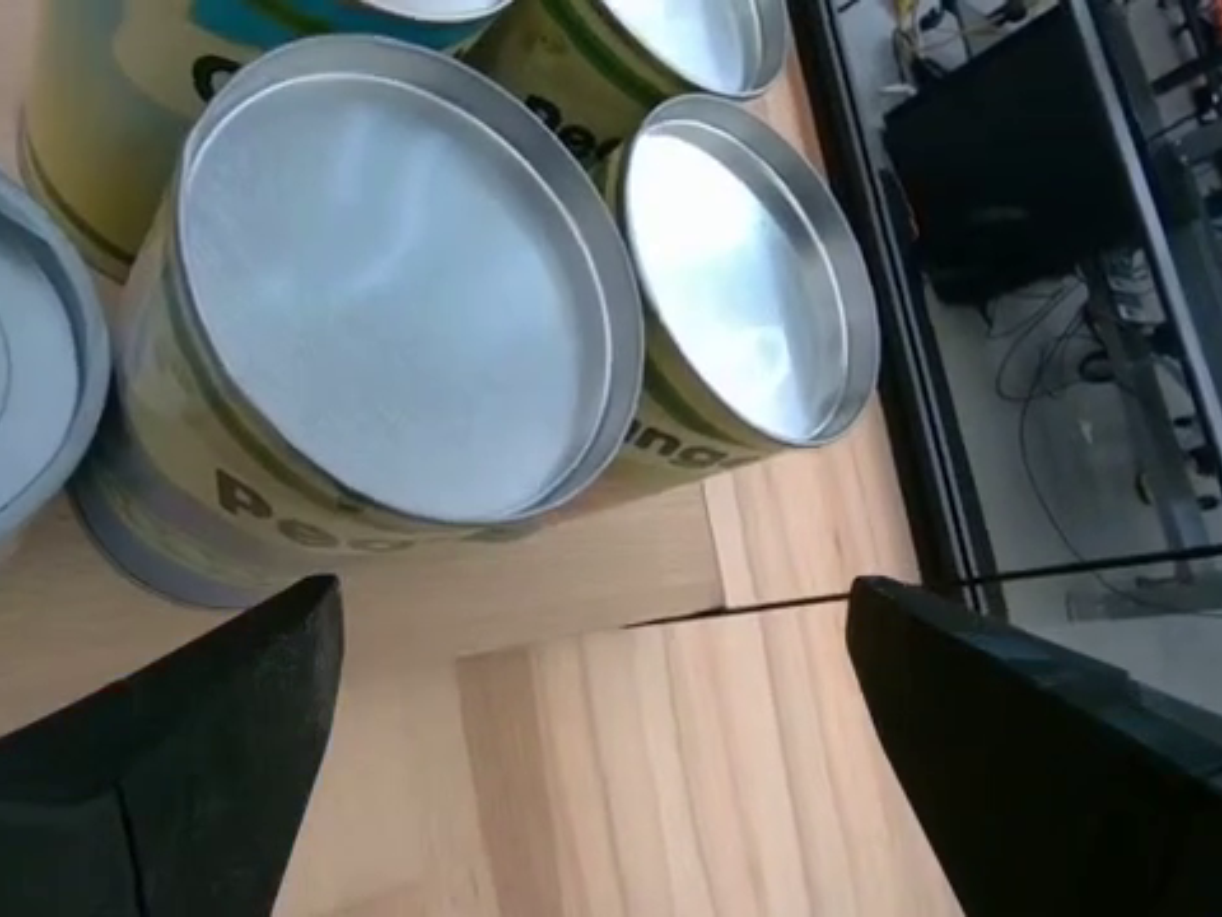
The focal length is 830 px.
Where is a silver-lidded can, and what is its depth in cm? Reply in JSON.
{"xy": [754, 281], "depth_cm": 15.6}
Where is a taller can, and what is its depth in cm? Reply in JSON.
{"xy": [138, 59], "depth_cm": 12.4}
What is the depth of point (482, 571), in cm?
21.6
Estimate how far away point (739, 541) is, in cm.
35.1
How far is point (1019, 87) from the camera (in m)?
2.260
